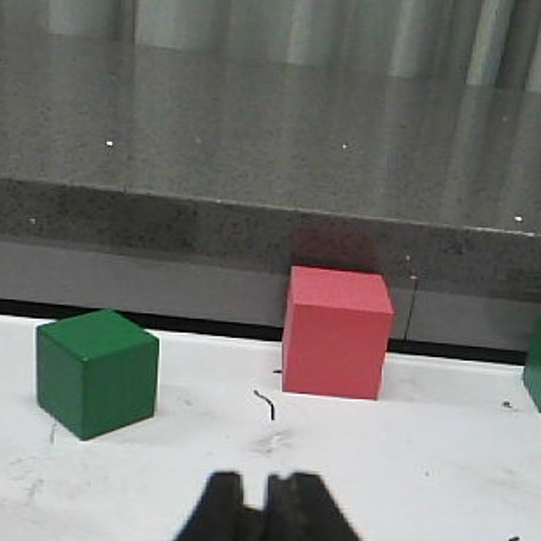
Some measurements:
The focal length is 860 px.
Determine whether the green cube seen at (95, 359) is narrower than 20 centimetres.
Yes

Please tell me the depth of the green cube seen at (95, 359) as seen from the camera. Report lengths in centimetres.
The green cube seen at (95, 359) sits about 43.9 centimetres away.

